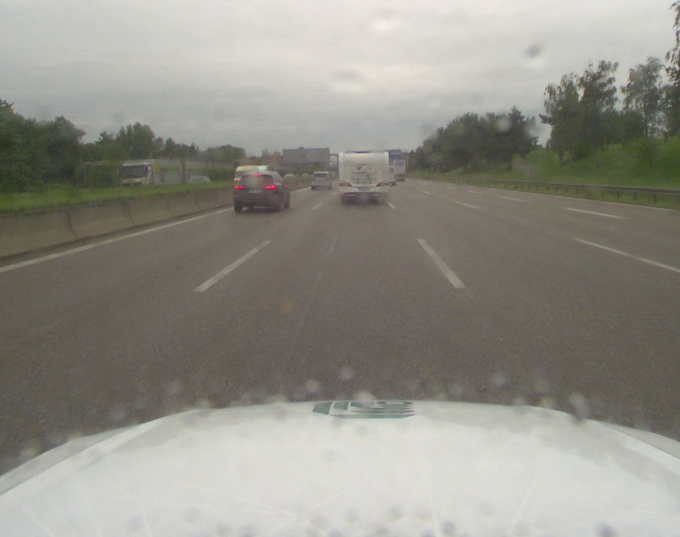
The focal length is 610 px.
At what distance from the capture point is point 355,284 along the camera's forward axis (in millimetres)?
8699

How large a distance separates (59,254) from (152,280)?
4139mm

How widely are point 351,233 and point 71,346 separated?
1039 cm

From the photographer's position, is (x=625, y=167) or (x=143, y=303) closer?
(x=143, y=303)

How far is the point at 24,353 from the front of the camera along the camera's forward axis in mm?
5552

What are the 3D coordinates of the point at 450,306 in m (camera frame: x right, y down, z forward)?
(1.28, 0.40, 7.15)

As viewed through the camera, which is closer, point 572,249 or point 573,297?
point 573,297

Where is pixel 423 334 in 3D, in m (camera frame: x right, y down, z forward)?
(0.80, 0.59, 5.96)

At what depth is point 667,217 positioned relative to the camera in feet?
63.6

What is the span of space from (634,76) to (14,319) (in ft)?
178

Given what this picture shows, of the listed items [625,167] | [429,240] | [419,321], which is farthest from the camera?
[625,167]

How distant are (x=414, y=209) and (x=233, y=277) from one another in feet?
55.5

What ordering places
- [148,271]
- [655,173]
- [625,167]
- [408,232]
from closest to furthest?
[148,271]
[408,232]
[655,173]
[625,167]

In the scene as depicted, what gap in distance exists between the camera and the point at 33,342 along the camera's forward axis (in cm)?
591

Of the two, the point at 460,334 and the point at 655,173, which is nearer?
the point at 460,334

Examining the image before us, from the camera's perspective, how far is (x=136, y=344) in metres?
5.77

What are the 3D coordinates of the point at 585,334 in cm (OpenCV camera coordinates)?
(231, 59, 583)

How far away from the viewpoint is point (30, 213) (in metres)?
12.5

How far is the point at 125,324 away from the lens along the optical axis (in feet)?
21.3

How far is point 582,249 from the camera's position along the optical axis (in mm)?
11797

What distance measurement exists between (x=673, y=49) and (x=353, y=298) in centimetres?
4781

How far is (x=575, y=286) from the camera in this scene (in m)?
8.17

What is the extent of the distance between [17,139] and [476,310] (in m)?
71.4
